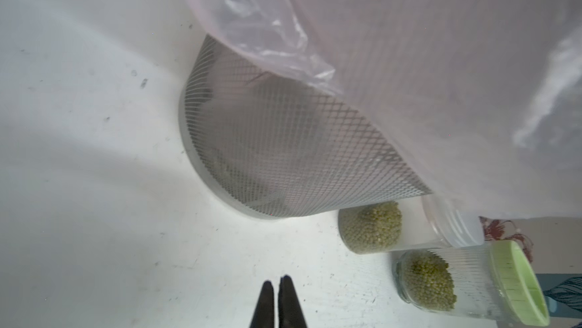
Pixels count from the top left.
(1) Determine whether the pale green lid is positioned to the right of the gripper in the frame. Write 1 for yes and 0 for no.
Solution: 1
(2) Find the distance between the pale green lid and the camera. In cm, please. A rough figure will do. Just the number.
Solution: 23
